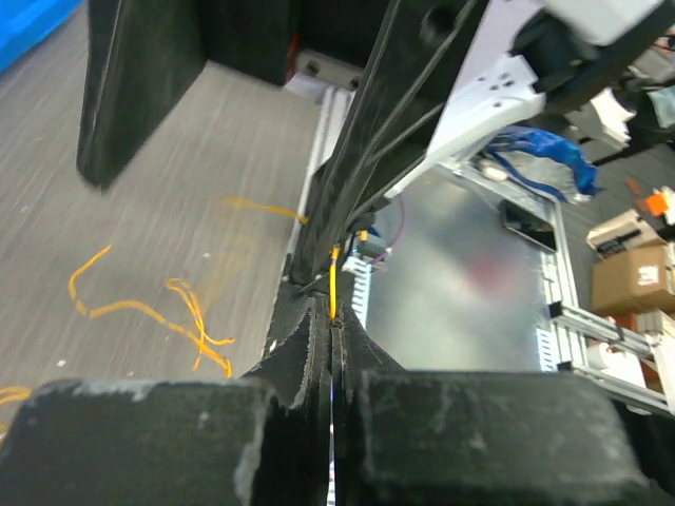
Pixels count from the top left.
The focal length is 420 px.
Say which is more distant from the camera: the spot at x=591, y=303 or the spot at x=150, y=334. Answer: the spot at x=591, y=303
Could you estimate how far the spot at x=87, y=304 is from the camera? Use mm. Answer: about 423 mm
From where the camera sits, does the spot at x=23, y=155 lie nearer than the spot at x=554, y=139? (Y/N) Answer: Y
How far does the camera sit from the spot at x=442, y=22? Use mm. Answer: about 110 mm
